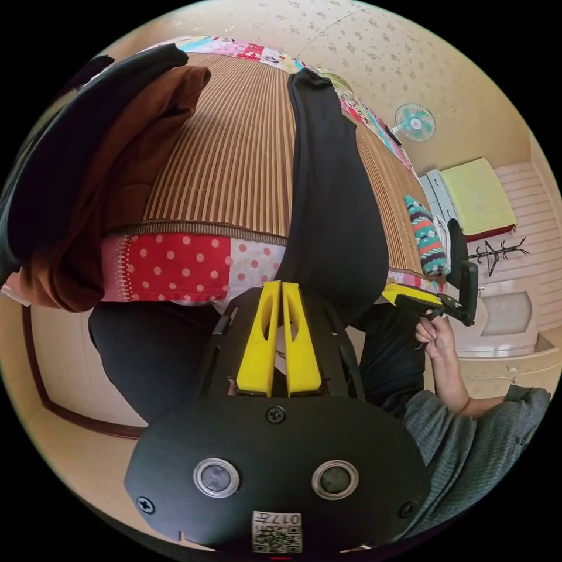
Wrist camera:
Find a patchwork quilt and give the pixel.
[175, 266]
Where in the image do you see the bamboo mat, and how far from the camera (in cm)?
[234, 152], 19cm
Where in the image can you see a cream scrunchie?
I don't see a cream scrunchie.
